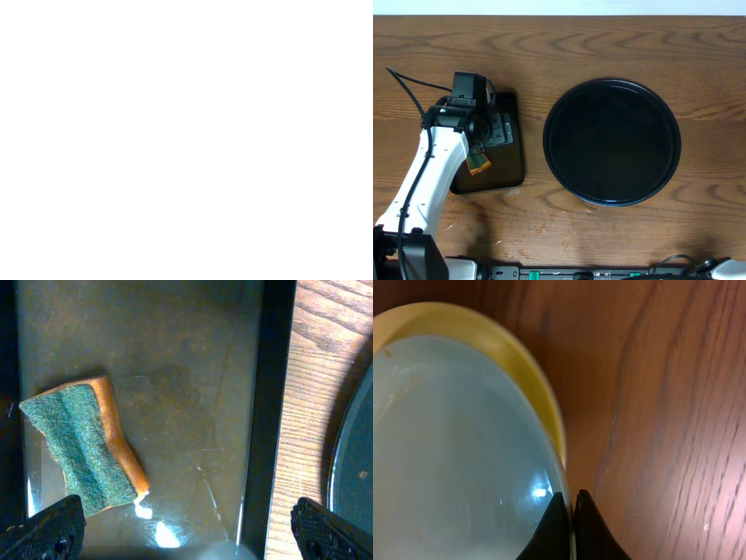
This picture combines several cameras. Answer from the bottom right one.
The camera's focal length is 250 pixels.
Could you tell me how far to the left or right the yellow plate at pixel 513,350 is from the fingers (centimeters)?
Left by 3.4 cm
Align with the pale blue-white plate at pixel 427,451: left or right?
Left
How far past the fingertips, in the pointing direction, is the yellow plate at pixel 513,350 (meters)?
Around 0.094 m
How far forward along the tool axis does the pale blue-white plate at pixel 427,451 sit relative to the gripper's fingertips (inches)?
Around 1.9 in
